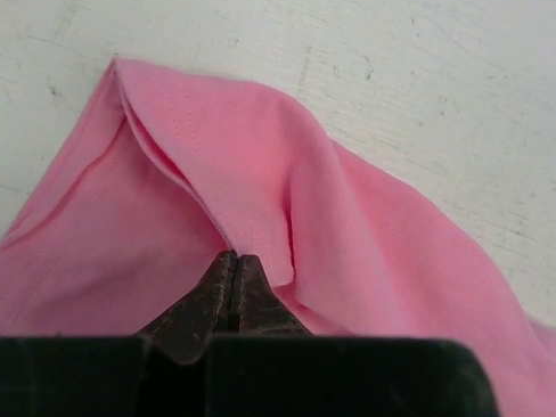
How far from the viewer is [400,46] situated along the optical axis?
0.229 metres

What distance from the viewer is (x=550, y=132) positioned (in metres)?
0.248

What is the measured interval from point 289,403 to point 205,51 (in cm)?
19.4

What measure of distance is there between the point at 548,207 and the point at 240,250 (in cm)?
17.3

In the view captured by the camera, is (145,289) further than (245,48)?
No

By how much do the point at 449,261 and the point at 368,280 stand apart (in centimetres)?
4.8

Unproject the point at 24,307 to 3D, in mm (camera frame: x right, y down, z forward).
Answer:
(-100, 39, 170)

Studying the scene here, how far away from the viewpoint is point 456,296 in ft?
0.688

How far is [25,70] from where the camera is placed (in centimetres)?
18.1

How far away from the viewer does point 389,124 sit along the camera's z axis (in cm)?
22.3

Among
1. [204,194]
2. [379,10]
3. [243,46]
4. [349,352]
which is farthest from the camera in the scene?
[379,10]

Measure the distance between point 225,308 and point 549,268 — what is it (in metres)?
0.212

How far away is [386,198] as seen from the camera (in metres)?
0.210

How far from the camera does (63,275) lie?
17.5 centimetres

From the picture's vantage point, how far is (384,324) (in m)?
0.188

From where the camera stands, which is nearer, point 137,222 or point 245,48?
point 137,222

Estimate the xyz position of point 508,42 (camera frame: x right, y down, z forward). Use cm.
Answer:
(12.4, -8.9, 24.6)

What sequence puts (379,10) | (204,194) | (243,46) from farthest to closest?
(379,10), (243,46), (204,194)

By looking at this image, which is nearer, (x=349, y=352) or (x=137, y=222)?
(x=349, y=352)

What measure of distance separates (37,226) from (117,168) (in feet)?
0.130

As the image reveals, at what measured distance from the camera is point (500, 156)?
239mm

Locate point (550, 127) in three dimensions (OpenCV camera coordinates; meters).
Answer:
(0.148, -0.044, 0.249)

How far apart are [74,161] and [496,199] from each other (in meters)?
0.205
